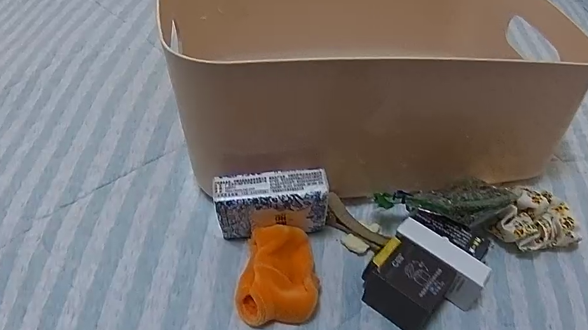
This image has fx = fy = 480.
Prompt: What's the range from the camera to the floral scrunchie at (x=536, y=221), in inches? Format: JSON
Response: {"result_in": 11.1}

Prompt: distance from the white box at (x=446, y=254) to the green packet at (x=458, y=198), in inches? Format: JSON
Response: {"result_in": 1.6}

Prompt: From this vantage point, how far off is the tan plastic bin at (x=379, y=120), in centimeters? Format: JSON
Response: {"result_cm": 25.3}

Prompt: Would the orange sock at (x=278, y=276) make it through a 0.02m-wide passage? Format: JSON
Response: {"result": false}

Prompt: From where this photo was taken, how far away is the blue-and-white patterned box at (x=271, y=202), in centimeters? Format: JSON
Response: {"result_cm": 26.5}

